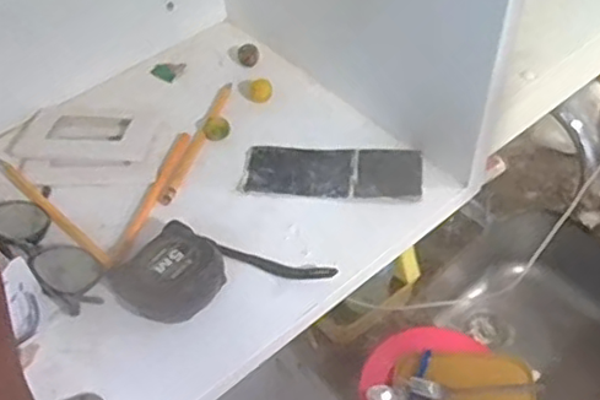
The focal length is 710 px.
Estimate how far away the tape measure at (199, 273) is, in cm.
52.1
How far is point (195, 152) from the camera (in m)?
0.62
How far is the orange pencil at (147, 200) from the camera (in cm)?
59.0
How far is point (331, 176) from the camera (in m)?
0.59
